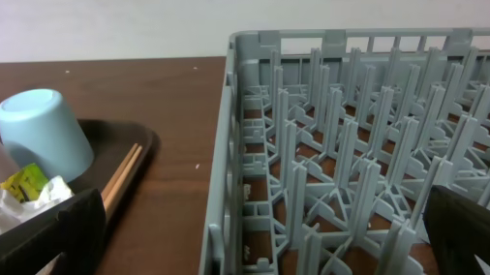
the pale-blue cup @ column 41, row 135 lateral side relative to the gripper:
left
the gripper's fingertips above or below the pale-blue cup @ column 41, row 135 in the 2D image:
below
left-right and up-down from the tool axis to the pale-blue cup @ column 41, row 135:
21.2 centimeters left, 8.1 centimeters down
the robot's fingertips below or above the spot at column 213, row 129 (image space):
below
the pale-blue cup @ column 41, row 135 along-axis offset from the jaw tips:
17.9 centimeters
